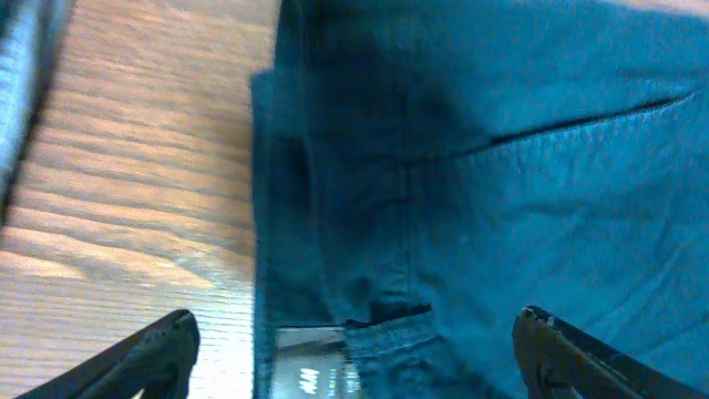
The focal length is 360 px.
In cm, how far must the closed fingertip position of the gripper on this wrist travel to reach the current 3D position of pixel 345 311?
9.7

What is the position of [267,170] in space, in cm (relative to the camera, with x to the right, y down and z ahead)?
(-4.7, -1.6, 19.0)

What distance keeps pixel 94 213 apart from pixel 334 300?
127 mm

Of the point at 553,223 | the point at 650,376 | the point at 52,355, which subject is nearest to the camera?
the point at 650,376

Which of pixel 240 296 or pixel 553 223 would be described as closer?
pixel 240 296

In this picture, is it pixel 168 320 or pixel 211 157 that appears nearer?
pixel 168 320

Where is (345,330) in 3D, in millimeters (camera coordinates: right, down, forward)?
(-7, 68, 188)

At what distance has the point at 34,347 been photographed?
166mm

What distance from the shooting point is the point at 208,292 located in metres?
0.179

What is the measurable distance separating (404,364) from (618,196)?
16.3cm

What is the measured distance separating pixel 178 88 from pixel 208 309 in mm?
115

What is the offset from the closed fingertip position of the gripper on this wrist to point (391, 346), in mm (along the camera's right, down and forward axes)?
(19, 43, 94)

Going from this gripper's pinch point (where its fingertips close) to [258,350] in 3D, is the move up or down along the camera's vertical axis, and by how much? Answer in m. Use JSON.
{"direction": "down", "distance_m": 0.042}

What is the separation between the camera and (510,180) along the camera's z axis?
207 mm

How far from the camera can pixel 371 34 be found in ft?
0.653

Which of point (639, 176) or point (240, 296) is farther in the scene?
point (639, 176)

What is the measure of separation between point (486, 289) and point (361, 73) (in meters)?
0.139

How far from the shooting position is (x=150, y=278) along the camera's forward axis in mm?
176

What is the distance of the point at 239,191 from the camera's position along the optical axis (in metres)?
0.187

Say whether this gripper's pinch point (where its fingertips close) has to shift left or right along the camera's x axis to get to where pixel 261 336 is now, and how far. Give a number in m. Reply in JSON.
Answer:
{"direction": "left", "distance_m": 0.047}

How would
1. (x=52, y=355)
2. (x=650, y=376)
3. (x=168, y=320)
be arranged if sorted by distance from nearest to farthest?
(x=650, y=376) → (x=168, y=320) → (x=52, y=355)

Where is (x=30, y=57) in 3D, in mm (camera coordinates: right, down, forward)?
(-149, -65, 163)

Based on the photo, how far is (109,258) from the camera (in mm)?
174

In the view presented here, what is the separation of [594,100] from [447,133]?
0.098 metres

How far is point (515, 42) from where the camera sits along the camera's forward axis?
0.210 meters

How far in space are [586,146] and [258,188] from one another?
0.636ft

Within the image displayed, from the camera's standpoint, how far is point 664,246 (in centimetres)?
21.7
